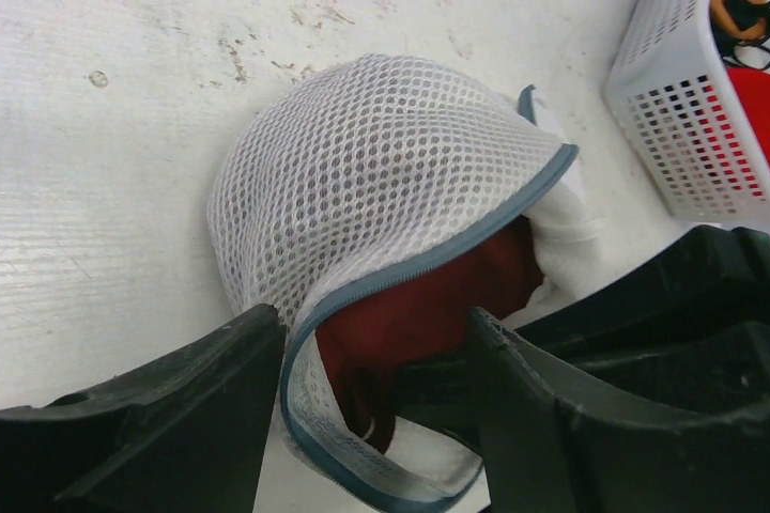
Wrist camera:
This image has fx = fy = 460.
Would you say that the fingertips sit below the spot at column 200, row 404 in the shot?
no
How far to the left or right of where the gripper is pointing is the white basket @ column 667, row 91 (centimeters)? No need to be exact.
26 cm right
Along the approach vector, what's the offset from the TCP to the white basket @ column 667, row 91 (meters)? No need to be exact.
0.30 m
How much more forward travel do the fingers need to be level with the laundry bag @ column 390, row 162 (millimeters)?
37 mm
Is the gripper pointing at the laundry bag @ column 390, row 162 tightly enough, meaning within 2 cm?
no
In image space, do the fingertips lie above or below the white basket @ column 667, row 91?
below
